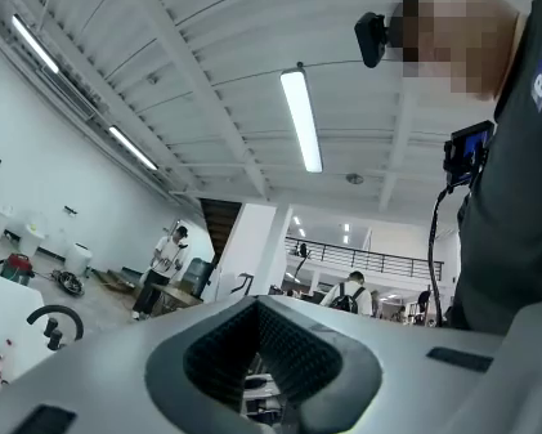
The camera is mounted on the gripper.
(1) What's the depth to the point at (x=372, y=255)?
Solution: about 6.92 meters
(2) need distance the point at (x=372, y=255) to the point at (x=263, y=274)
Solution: about 5.55 meters
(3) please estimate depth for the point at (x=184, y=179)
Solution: about 3.97 meters
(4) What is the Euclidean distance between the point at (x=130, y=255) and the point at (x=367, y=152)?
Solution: about 5.72 meters
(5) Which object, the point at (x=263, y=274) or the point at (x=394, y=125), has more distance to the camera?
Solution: the point at (x=263, y=274)
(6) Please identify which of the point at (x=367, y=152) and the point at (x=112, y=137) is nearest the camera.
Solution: the point at (x=367, y=152)
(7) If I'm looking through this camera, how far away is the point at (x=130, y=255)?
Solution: about 4.44 meters
